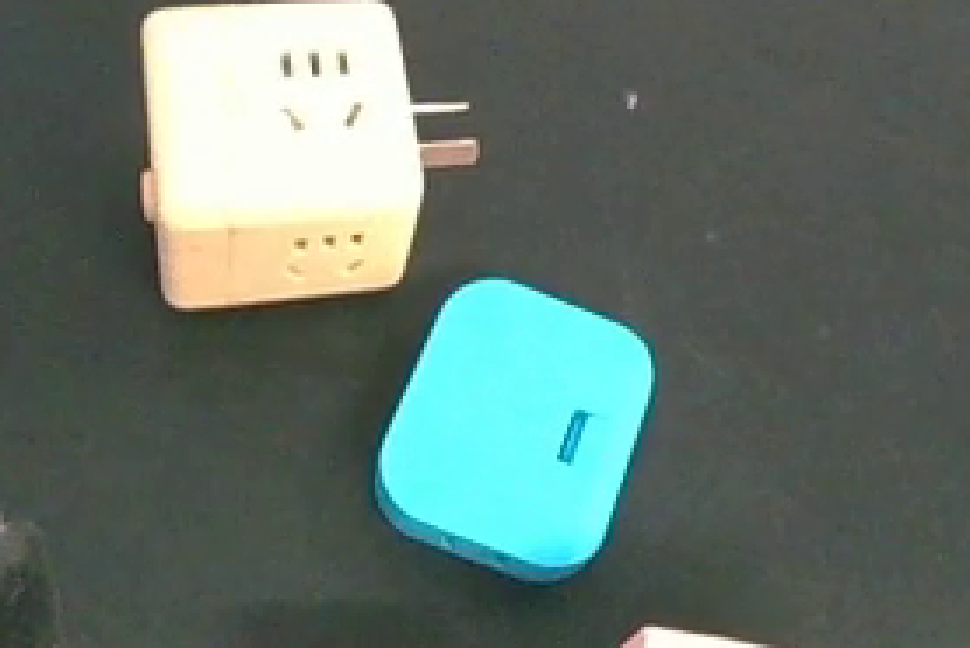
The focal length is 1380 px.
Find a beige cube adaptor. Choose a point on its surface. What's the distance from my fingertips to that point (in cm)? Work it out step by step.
Where the fingertips would meet: pixel (694, 629), depth: about 9.6 cm
Beige cube adaptor: pixel (281, 187), depth: about 30.0 cm
Forward = object depth - fingertip depth = 30.0 - 9.6 = 20.4 cm
Right of the fingertips: about -8.9 cm
Down from the fingertips: about -2.6 cm
Total distance = sqrt(forward^2 + right^2 + down^2) = sqrt(20.4^2 + (-8.9)^2 + (-2.6)^2) = 22.4 cm
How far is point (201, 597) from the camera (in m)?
0.31
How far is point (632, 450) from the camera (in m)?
0.34
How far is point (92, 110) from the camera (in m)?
0.36
